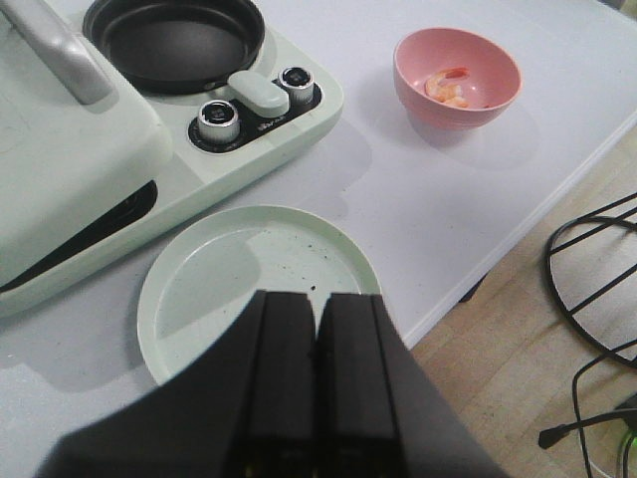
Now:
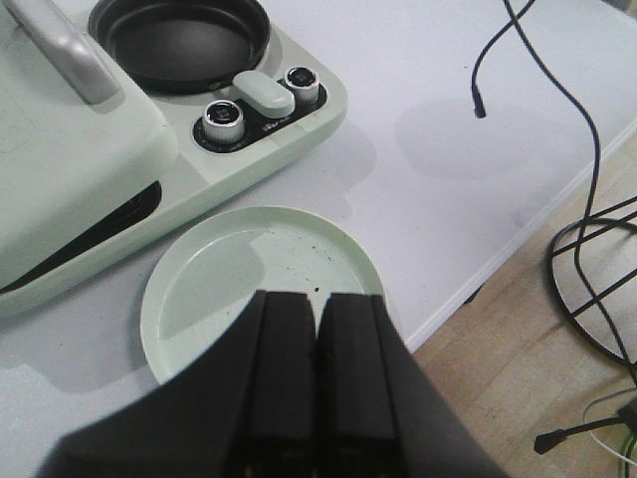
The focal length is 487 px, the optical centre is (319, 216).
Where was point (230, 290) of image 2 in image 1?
[226, 289]
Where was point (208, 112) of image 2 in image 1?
[203, 112]
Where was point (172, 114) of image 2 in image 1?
[167, 114]
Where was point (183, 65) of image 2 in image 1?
[179, 65]
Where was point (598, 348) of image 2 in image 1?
[596, 345]
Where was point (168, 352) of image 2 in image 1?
[166, 351]
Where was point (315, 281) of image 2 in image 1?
[311, 280]
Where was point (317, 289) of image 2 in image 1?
[313, 288]
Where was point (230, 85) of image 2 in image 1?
[225, 85]
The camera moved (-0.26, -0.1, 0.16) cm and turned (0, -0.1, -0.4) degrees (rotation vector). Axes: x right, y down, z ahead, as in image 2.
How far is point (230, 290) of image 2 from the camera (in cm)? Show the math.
Same point in image 1: (226, 289)
Lens distortion: small
Without the rotation = (226, 289) rotated by (0, 0.1, 0.4) degrees = (226, 288)
Parallax in x = 226 − 230 = -4 px, too small to triangulate
Depth ≈ 39.2 cm
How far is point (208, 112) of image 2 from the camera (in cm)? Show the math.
Same point in image 1: (203, 112)
Lens distortion: small
Without the rotation = (203, 112) rotated by (0, 0.1, 0.4) degrees = (205, 111)
Parallax in x = 205 − 208 = -3 px, too small to triangulate
Depth ≈ 39.9 cm
